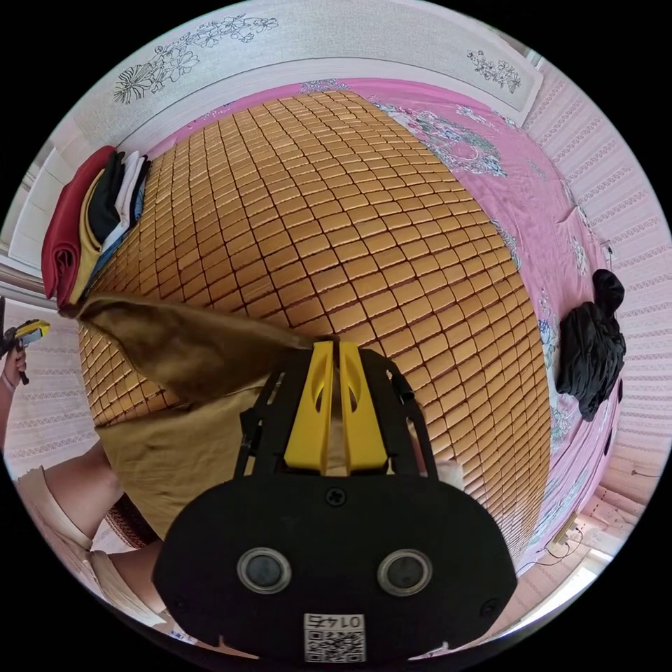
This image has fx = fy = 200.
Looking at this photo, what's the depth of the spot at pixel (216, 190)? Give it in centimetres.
21.4 centimetres.
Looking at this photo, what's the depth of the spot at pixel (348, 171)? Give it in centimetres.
22.2 centimetres.
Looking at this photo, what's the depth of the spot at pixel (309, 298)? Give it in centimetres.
21.0 centimetres.
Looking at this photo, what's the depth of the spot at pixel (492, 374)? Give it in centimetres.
21.7 centimetres.
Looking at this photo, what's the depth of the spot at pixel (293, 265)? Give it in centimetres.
21.1 centimetres.
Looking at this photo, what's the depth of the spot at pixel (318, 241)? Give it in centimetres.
21.4 centimetres.
